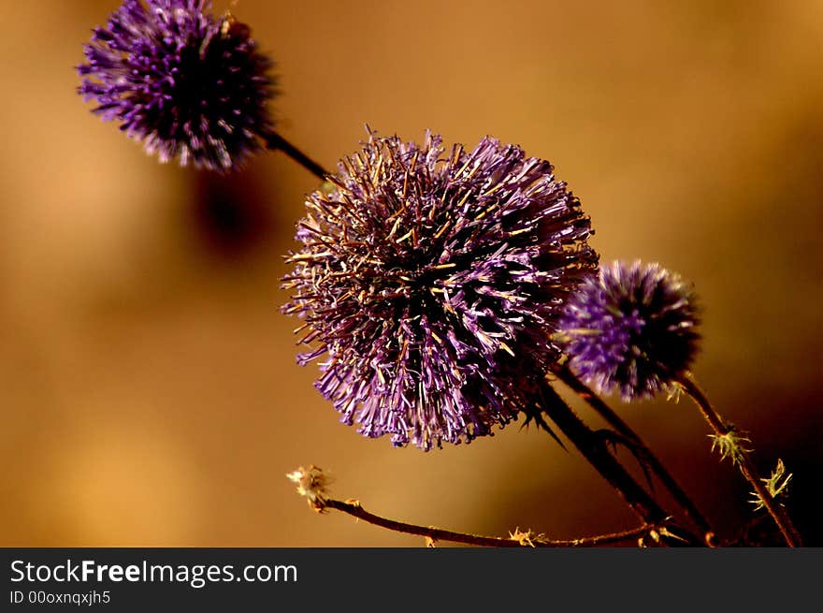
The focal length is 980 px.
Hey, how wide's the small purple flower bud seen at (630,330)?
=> 2.0 cm
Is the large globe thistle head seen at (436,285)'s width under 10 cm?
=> yes
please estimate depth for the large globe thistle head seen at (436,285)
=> 13.4 cm
